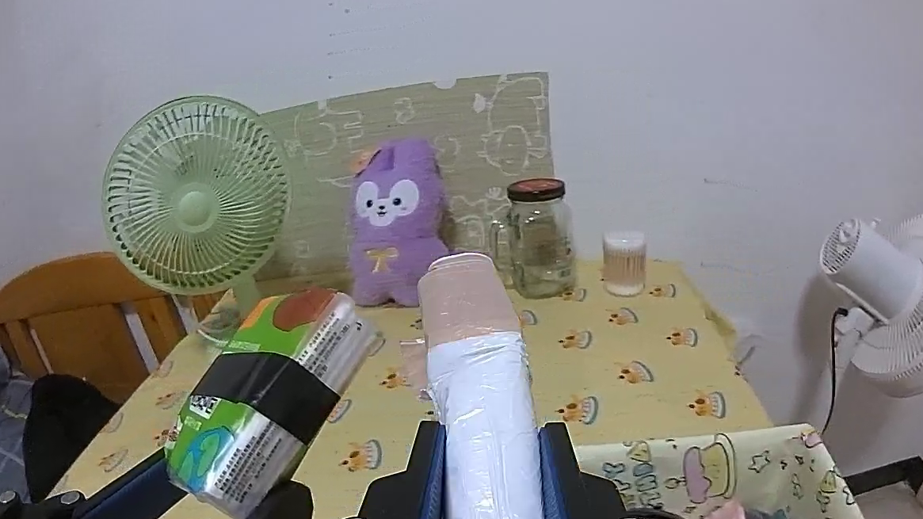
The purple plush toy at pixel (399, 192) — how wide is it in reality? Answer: Width-wise, the purple plush toy at pixel (399, 192) comes in at 120 millimetres.
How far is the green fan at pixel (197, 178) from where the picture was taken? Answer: The distance between the lens and the green fan at pixel (197, 178) is 420 millimetres.
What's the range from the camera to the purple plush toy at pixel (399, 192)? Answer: The estimated depth of the purple plush toy at pixel (399, 192) from the camera is 620 millimetres.
